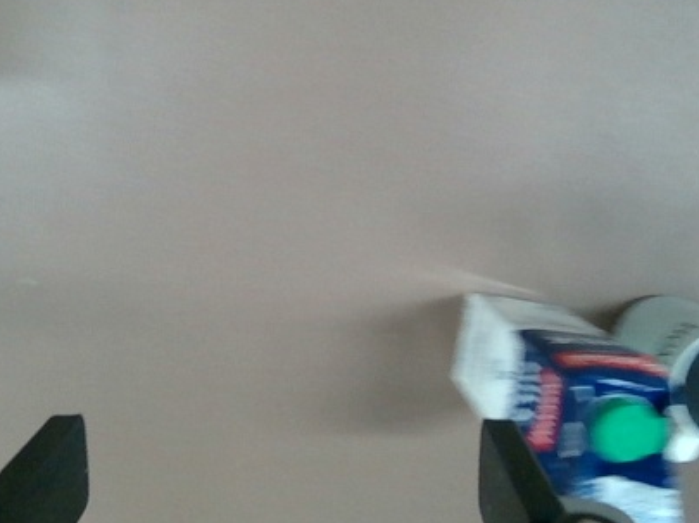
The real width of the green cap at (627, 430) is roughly 0.04 metres.
